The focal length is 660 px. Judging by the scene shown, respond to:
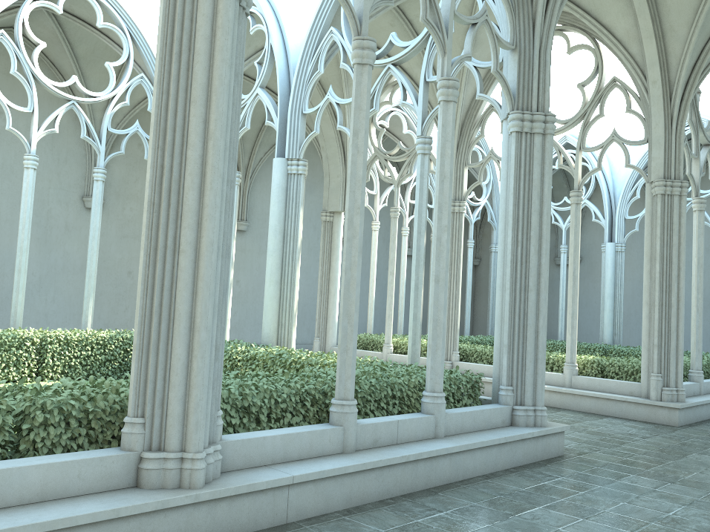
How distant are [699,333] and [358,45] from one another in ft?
31.6

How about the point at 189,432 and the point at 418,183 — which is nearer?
the point at 189,432

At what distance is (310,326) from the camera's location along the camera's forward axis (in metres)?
22.3

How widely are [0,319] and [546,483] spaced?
13.6 m

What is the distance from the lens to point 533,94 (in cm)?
794

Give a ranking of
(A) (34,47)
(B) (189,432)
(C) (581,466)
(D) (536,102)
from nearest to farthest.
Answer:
(B) (189,432) → (C) (581,466) → (D) (536,102) → (A) (34,47)

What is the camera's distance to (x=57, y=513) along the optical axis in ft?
12.3

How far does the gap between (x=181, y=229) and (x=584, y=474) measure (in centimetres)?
498

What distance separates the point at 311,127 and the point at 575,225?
7.84 meters

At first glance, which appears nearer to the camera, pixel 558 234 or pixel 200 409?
pixel 200 409

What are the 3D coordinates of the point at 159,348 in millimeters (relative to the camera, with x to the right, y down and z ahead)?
(-1321, 556, 4455)

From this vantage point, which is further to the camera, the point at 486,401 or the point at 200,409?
the point at 486,401

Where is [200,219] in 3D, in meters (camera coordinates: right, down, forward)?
(-1.06, -0.32, 4.55)

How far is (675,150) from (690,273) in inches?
523

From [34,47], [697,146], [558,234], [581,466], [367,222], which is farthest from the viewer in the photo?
[558,234]

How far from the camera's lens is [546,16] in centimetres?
800

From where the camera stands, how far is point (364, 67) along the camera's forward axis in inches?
235

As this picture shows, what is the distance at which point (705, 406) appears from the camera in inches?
453

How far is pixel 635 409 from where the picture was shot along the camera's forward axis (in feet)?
36.3

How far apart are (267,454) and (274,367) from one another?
433cm

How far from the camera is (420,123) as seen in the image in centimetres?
921

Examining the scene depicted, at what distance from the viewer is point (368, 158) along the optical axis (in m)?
18.3

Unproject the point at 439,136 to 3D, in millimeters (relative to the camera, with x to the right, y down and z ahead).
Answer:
(879, -1347, 6853)
